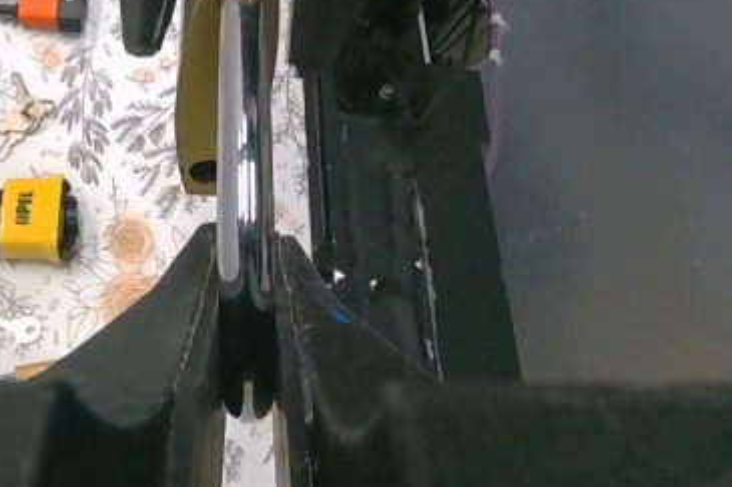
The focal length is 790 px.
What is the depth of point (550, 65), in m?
0.626
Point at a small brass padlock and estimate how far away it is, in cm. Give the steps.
Location: (39, 227)
Opposite edges: (16, 179), (16, 259)
Apparent span = 259 - 179 = 80 px
True span ≈ 4.6 cm
Depth = focal length · true span / apparent span = 790 · 4.6 / 80 = 45.4 cm
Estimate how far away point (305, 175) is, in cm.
52.7
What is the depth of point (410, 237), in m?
0.521
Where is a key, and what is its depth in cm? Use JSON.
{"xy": [25, 327], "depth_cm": 43.8}
